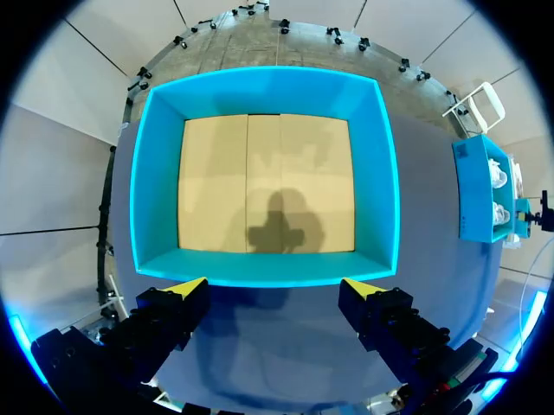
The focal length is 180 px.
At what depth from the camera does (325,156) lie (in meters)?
0.34

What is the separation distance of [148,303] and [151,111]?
0.30m

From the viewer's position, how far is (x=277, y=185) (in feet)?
1.11

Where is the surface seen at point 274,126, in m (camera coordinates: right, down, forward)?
(-0.001, -0.170, 0.338)

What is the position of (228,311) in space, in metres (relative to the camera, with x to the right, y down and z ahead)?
(-0.101, 0.214, 0.342)

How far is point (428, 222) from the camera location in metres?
0.35

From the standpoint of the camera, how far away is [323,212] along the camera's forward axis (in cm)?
34.0

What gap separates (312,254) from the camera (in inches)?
12.94

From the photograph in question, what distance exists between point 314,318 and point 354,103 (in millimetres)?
441

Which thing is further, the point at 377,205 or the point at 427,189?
the point at 427,189

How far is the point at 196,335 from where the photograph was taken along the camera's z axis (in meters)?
0.34

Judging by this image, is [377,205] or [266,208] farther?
[266,208]

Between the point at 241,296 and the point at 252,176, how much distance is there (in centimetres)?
24.2

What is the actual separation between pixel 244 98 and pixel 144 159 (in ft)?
0.65

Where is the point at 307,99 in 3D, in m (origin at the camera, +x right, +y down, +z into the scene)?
(0.058, -0.202, 0.282)

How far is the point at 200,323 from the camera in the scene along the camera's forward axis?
0.34 metres

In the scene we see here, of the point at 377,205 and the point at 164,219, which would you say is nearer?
the point at 377,205

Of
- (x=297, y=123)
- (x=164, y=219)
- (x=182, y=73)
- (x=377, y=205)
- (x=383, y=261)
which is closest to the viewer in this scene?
(x=383, y=261)

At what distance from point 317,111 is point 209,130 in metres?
0.22

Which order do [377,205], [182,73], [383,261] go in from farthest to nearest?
[182,73]
[377,205]
[383,261]

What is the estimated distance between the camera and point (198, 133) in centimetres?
33.6

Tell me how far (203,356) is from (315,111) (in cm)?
64.0

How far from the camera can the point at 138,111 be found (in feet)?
3.57
